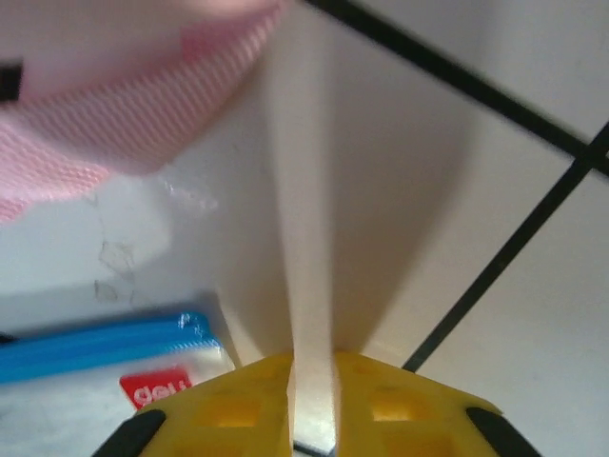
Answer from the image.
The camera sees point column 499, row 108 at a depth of 6.6 centimeters.
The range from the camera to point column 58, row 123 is 6.6 centimeters.
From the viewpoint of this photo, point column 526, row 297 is 8.3 centimeters away.
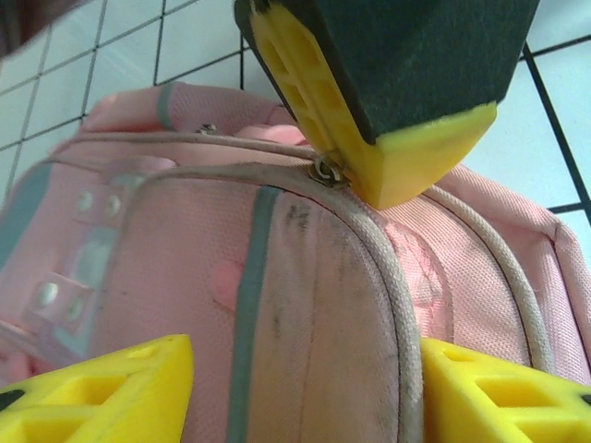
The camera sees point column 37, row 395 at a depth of 6.3 centimeters.
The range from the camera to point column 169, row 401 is 7.8 centimeters.
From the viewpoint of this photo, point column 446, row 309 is 10.9 centimeters away.
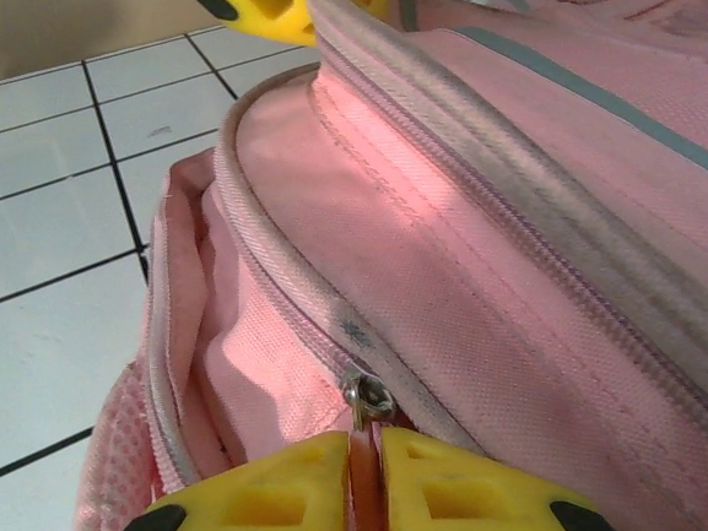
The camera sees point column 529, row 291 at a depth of 9.3 centimeters.
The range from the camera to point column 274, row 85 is 15.6 centimeters.
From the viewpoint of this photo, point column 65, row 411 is 19.5 centimeters away.
